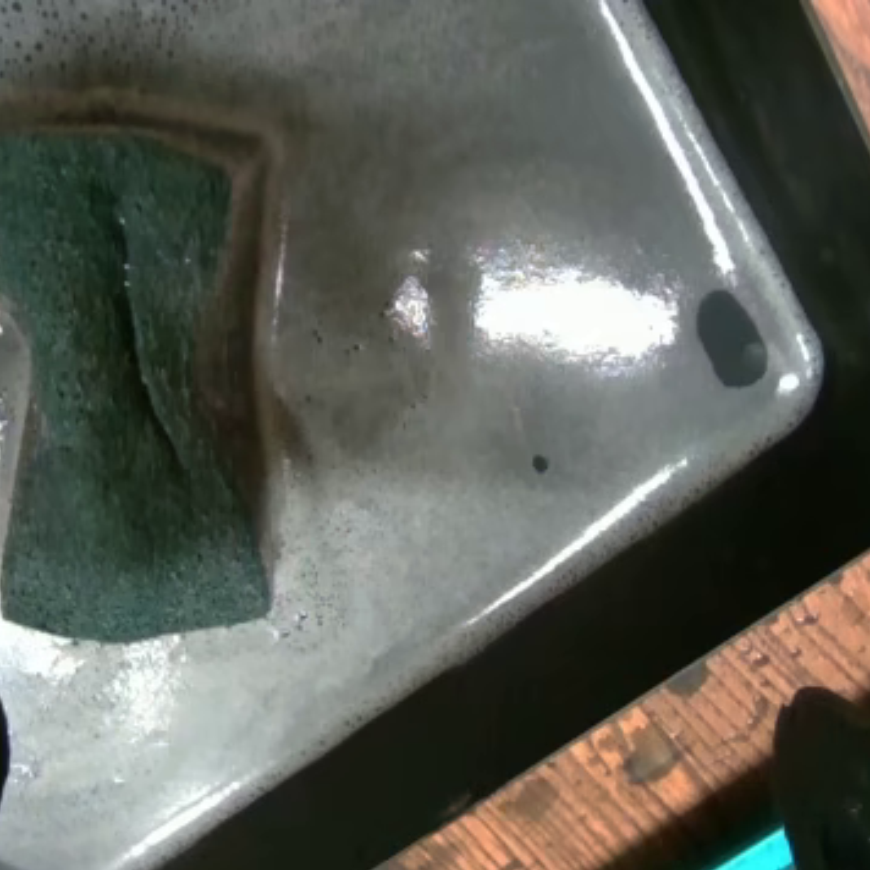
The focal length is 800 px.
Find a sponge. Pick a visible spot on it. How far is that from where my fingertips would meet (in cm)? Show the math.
Where the fingertips would meet: pixel (382, 723), depth ≈ 9.5 cm
Sponge: pixel (86, 208), depth ≈ 12.2 cm
Forward = object depth - fingertip depth = 12.2 - 9.5 = 2.7 cm
Right of the fingertips ≈ -4.6 cm
Down from the fingertips ≈ -7.0 cm
Straight-line distance = √(forward² + right² + down²) = √(2.7² + (-4.6)² + (-7.0)²) = 8.8 cm
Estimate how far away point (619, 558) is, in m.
0.18
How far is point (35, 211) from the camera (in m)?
0.12
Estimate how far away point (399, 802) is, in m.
0.17
